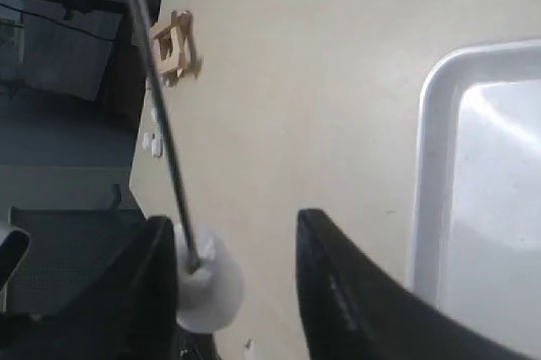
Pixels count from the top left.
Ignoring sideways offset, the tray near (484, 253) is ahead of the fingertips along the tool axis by 0.11 m.
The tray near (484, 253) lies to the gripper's right.
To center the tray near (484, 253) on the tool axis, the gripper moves 0.12 m to the right and 0.08 m down.
